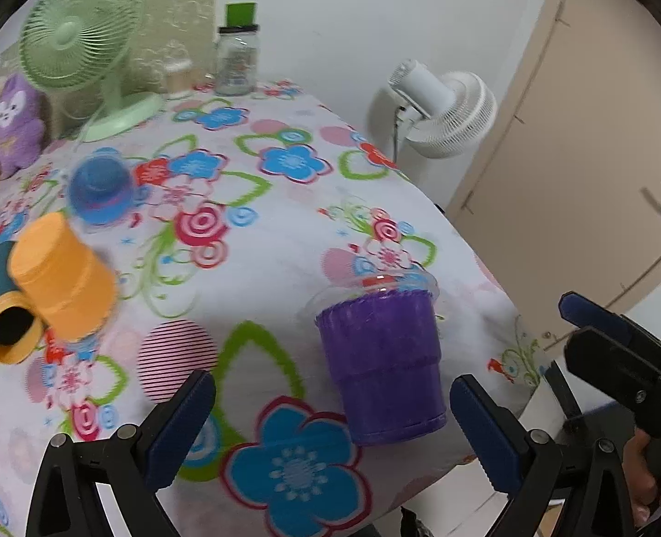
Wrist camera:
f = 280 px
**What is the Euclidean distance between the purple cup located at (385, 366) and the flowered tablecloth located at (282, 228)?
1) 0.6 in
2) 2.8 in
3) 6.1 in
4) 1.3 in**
3) 6.1 in

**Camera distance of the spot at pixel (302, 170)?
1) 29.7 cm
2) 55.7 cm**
1) 29.7 cm

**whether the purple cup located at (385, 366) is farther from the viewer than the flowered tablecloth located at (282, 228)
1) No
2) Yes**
1) No

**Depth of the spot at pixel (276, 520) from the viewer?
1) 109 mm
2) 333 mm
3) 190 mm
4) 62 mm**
1) 109 mm

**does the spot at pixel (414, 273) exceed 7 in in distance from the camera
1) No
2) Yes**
2) Yes

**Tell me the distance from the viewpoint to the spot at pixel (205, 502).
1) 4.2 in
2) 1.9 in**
1) 4.2 in

